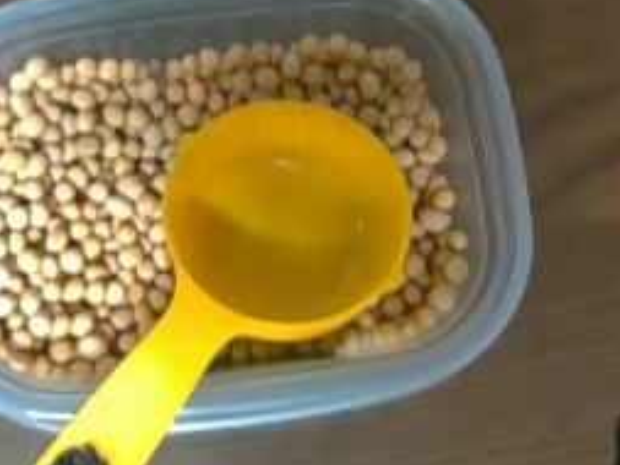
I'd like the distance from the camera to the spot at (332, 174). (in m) 0.223
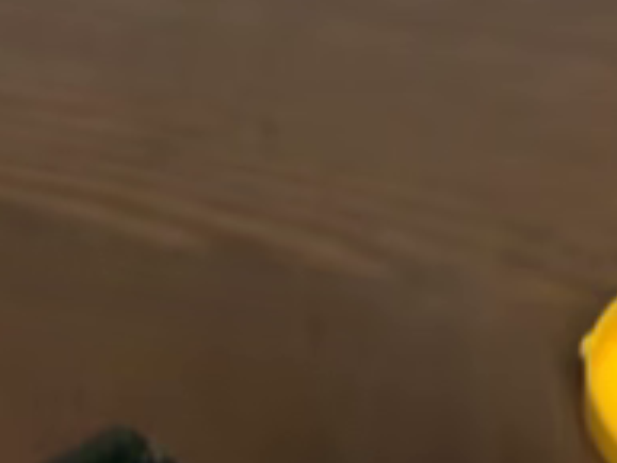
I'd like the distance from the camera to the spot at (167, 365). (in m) 0.323
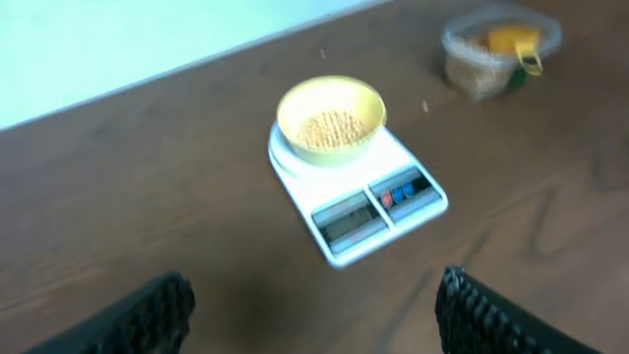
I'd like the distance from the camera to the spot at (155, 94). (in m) 0.538
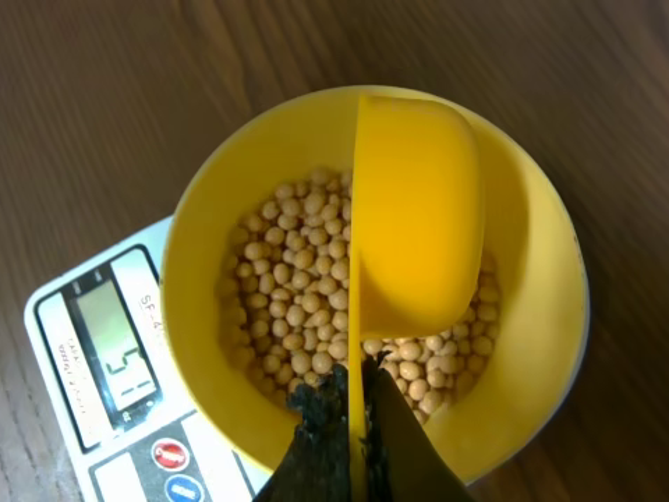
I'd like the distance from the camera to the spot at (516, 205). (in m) 0.144
